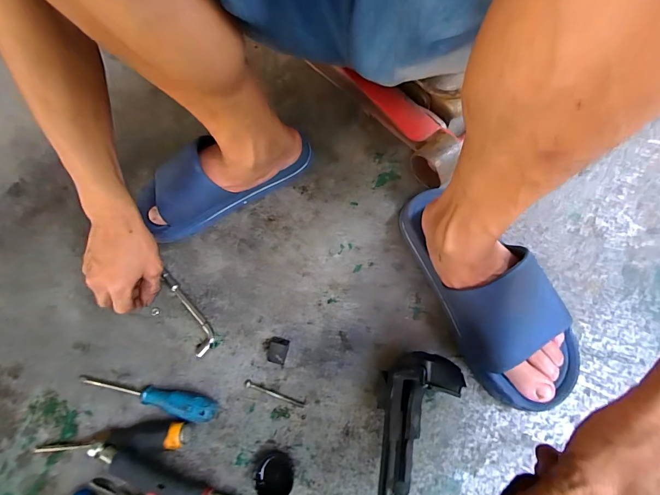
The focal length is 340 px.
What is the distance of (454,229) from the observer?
1.097 ft

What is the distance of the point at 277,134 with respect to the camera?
0.43 metres

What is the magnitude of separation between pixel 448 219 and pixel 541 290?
132 millimetres

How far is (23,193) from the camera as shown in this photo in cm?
57.7

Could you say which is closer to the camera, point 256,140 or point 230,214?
point 256,140

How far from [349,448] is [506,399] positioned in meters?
0.18

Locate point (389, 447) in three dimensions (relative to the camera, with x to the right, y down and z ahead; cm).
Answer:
(6.0, 20.3, 34.0)

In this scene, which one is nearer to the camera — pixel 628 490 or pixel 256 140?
pixel 628 490

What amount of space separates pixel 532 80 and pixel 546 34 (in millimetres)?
24

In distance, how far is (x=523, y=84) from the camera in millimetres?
176

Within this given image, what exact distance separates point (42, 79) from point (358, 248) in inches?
14.81

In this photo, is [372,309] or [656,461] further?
[372,309]

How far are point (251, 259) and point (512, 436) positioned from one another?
383mm

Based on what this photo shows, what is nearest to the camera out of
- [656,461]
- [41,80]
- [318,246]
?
[656,461]

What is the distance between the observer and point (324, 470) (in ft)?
1.23

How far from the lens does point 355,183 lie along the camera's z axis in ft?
1.66

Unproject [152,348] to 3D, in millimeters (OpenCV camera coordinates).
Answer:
(-235, 133, 443)

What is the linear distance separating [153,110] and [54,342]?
0.42 m

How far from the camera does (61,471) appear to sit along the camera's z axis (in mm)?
397

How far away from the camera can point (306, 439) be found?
386 millimetres

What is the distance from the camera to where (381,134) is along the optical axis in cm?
53.2

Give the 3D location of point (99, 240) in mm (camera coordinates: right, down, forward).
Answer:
(-271, -8, 393)

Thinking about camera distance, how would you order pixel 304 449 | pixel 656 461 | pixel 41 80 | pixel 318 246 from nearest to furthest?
1. pixel 656 461
2. pixel 41 80
3. pixel 304 449
4. pixel 318 246
